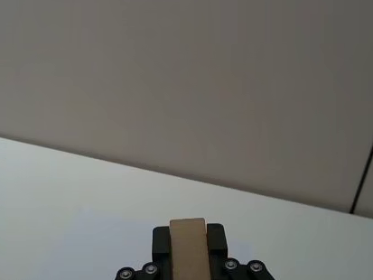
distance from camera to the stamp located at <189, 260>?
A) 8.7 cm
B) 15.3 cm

B)

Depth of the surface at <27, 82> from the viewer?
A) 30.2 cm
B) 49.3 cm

B)

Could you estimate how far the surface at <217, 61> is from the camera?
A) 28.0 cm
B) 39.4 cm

B)

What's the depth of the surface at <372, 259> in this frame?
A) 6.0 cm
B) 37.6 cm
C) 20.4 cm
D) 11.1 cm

B)

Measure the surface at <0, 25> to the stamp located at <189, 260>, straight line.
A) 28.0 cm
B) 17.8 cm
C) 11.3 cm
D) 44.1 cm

D)

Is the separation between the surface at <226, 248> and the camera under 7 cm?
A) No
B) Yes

A)

